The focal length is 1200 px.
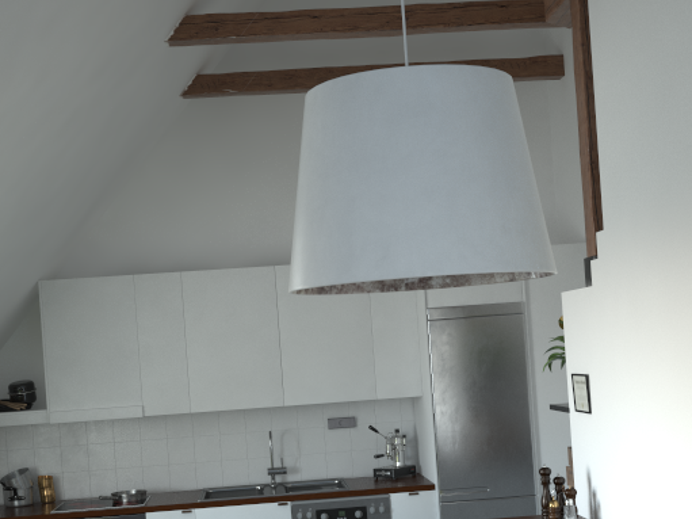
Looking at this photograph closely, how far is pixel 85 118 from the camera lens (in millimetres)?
6065

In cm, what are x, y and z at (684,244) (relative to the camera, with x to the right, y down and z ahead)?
(118, -5, 420)

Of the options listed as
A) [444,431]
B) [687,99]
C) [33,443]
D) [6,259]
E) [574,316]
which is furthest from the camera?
[33,443]

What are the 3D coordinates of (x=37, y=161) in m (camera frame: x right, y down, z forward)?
(-1.47, -0.46, 5.77)

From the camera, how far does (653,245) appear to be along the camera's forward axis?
4519 mm

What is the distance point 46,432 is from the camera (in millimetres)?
7990

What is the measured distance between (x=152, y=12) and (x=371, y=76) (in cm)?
322

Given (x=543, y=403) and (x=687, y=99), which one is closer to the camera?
(x=687, y=99)

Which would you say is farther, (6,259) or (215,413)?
(215,413)

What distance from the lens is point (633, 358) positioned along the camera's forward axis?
4820mm

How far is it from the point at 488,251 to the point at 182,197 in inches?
219

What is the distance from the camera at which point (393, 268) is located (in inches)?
111

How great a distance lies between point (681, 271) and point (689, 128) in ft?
1.65

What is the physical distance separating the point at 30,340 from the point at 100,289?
771 millimetres

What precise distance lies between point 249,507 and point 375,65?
2.95 meters

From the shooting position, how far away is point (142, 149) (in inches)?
311

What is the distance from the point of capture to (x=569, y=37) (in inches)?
309

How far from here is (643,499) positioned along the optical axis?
4.76 metres

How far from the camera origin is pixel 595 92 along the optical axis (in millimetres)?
5167

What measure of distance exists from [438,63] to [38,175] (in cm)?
303

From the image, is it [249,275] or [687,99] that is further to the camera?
[249,275]

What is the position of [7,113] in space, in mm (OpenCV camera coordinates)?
(-1363, -585, 4893)

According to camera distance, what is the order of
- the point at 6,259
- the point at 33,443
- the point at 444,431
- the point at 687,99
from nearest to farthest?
1. the point at 687,99
2. the point at 6,259
3. the point at 444,431
4. the point at 33,443
